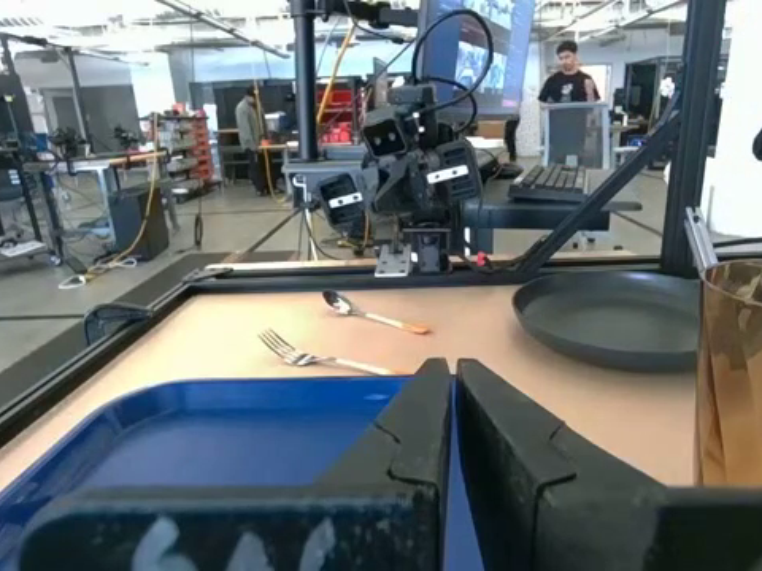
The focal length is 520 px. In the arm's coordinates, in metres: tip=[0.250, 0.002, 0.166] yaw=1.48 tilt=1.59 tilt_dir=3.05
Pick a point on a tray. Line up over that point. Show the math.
Tray: pixel (308, 417)
Where the gripper would land: below the image
Offset right in the image ≈ -0.105 m
Offset up in the image ≈ 0.288 m
Image right, in the arm's axes = (cos(yaw), sin(yaw)) = (cos(1.48), sin(1.48)) = (0.091, 0.996)
Image up, in the arm's axes = (-sin(yaw), cos(yaw)) = (-0.996, 0.091)
Move = offset right * image right + offset up * image up = -0.105 * (0.091, 0.996) + 0.288 * (-0.996, 0.091) = (-0.296, -0.078) m
Goal = tip + move = (0.250, 0.002) + (-0.296, -0.078) = (-0.046, -0.076) m
Distance to move = sqrt((-0.296)^2 + (-0.078)^2) = 0.306 m
Lined up to begin with (within 0.02 m)? 0.306 >= 0.02, so no
